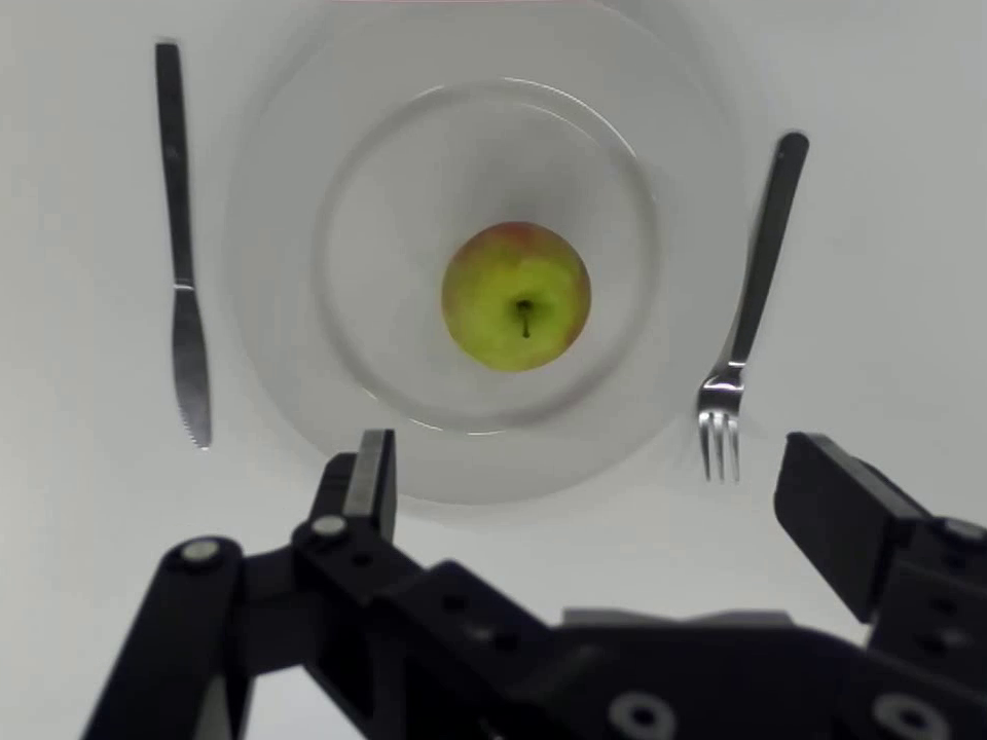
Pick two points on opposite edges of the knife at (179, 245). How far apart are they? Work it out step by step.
True size ≈ 20.2 cm
Endpoints: (161, 42), (197, 445)
Size in the image = sqrt((197 - 161)^2 + (445 - 42)^2) = 405 px
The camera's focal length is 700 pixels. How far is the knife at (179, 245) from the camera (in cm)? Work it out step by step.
Distance = focal length * true size / size in the image = 700 * 20.2 / 405 = 34.9 cm
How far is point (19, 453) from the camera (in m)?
0.381
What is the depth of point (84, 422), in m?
0.378
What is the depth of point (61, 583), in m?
0.407
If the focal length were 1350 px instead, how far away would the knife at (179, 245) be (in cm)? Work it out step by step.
Distance = focal length * true size / size in the image = 1350 * 20.2 / 405 = 67.3 cm
